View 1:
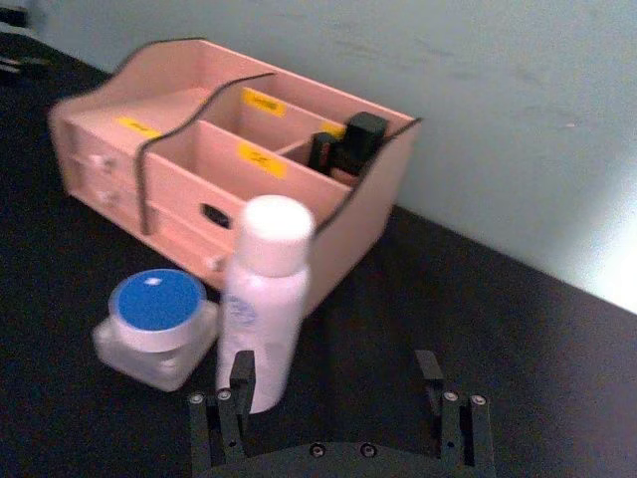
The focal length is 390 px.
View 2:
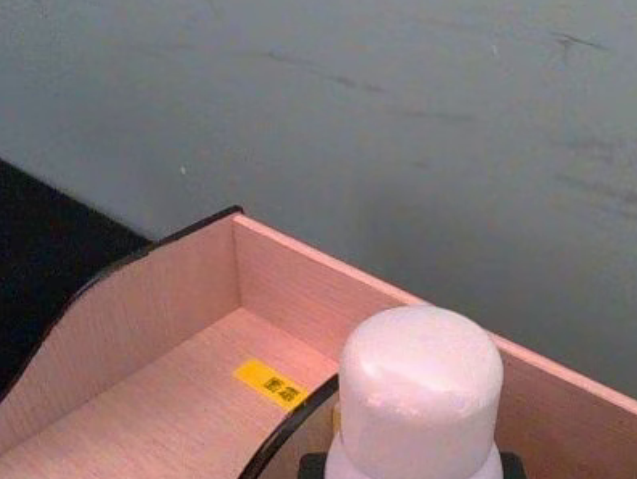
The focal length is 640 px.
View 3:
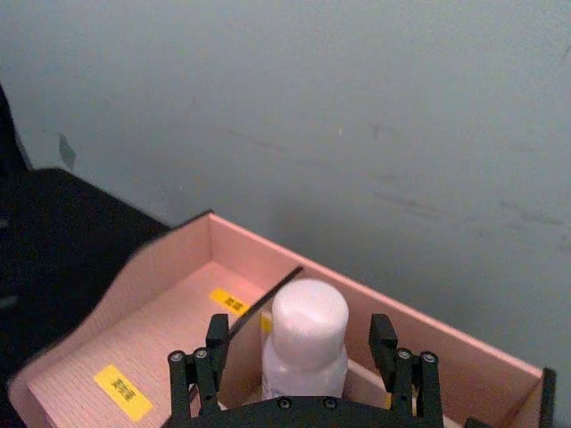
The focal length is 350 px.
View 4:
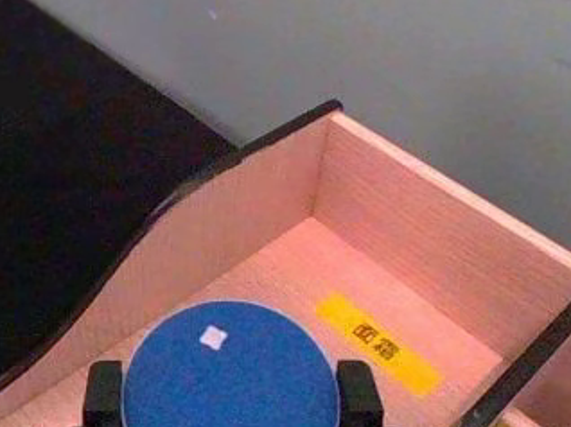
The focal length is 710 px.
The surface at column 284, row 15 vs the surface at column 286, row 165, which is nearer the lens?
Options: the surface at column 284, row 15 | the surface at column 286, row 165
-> the surface at column 286, row 165
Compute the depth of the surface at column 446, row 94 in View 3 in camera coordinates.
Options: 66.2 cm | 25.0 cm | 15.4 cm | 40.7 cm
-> 25.0 cm
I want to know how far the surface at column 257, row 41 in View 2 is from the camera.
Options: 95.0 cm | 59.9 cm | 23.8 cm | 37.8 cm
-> 37.8 cm
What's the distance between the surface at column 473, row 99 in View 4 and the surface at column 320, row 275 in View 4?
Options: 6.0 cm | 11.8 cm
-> 11.8 cm
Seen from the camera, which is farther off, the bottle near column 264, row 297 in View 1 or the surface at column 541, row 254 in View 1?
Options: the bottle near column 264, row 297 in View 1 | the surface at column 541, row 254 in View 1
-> the surface at column 541, row 254 in View 1
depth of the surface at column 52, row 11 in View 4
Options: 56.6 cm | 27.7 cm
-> 56.6 cm
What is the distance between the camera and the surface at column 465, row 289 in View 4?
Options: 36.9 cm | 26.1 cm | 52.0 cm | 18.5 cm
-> 26.1 cm
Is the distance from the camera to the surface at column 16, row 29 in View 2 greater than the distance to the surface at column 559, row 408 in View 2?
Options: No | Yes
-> Yes
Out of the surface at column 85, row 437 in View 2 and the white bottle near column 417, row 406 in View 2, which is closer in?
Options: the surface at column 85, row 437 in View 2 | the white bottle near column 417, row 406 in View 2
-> the white bottle near column 417, row 406 in View 2
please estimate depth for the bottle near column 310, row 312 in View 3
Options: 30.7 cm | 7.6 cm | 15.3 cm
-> 15.3 cm
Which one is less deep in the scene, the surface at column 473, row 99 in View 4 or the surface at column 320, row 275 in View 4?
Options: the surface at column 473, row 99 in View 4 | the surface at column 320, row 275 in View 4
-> the surface at column 320, row 275 in View 4
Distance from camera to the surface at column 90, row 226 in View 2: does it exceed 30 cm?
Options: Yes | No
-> Yes
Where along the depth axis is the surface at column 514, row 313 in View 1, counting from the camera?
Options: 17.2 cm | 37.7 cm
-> 37.7 cm
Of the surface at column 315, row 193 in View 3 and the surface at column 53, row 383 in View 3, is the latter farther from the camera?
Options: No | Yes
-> No
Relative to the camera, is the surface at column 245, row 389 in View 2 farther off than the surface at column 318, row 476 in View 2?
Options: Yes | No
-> Yes
